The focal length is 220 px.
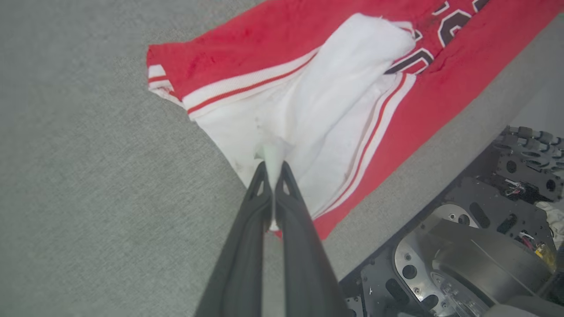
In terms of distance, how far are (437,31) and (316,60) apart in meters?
0.133

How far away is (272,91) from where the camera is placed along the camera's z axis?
6.87 inches

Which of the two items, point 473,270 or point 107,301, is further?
point 473,270

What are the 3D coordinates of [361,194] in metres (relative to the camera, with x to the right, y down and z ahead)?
(0.070, 0.038, 0.189)

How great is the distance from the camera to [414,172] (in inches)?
8.07

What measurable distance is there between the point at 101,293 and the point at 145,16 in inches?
9.33

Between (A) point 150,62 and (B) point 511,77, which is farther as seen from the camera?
(B) point 511,77

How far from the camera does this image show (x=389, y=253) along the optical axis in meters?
0.419

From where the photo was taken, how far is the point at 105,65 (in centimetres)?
17.8

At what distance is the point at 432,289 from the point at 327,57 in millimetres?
495

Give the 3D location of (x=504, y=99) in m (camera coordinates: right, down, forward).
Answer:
(0.233, -0.054, 0.215)

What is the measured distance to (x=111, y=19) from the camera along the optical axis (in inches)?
7.16

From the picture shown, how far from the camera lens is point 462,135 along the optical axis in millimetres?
211

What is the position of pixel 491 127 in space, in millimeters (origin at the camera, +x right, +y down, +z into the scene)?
(218, -24, 216)

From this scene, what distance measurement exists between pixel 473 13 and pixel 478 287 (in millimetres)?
339

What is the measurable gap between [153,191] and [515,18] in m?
0.385

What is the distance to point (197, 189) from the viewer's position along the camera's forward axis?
0.577 ft

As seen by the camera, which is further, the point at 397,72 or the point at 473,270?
the point at 473,270

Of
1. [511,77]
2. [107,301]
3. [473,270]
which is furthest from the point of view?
[473,270]

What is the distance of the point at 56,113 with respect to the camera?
0.568 feet

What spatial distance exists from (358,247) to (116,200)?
21.3 cm

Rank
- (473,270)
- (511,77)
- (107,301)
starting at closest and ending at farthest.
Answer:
(107,301)
(511,77)
(473,270)

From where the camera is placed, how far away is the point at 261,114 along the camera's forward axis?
171 millimetres
